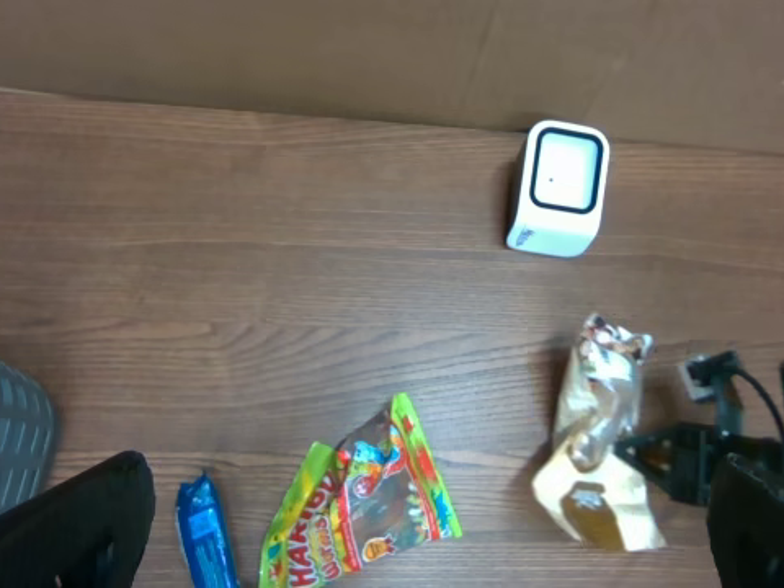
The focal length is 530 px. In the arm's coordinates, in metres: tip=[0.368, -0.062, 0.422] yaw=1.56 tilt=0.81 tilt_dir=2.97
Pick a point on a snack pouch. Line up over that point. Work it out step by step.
Snack pouch: at (366, 505)
Going straight down, the gripper lands at: (348, 484)
Gap right in the image ≈ 0.015 m
Gap up in the image ≈ -0.017 m
Image right, in the arm's axes = (cos(yaw), sin(yaw)) = (cos(1.56), sin(1.56)) = (0.011, 1.000)
Image up, in the arm's axes = (-sin(yaw), cos(yaw)) = (-1.000, 0.011)
Move = gap right × image right + gap up × image up = 0.015 × (0.011, 1.000) + (-0.017) × (-1.000, 0.011) = (0.017, 0.015) m
New position = tip + move = (0.368, -0.062) + (0.017, 0.015) = (0.385, -0.047) m
Length of the move = √(0.017² + 0.015²) = 0.023 m
Lined up to begin with (within 0.02 m)? 0.023 ≥ 0.02, so no
